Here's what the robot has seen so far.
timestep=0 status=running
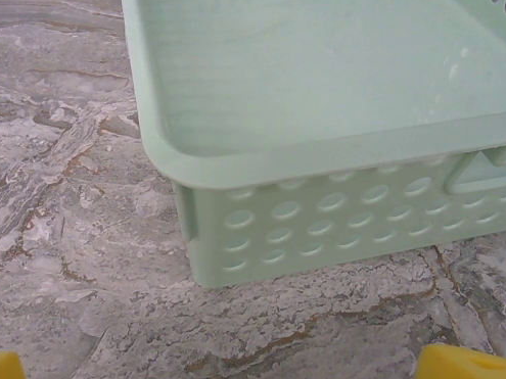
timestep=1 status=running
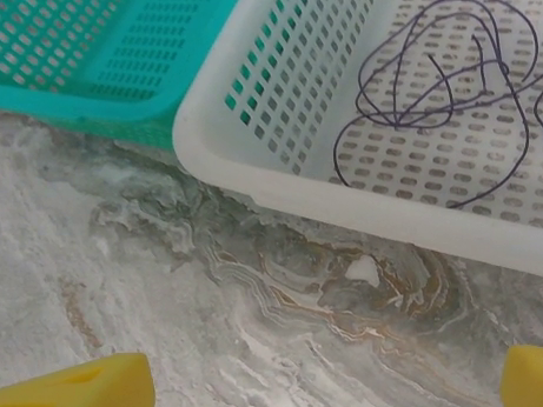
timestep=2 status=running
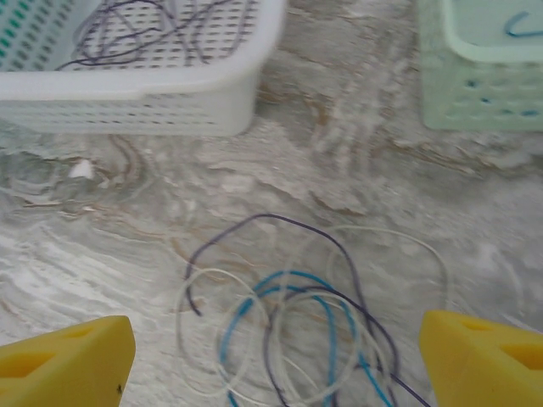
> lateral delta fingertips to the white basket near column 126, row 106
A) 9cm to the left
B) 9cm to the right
A)
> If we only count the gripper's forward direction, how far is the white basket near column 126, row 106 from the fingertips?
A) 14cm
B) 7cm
A)
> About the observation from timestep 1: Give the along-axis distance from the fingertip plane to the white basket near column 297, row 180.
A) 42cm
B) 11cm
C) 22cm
B)
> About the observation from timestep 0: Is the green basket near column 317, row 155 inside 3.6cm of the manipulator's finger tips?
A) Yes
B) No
B)
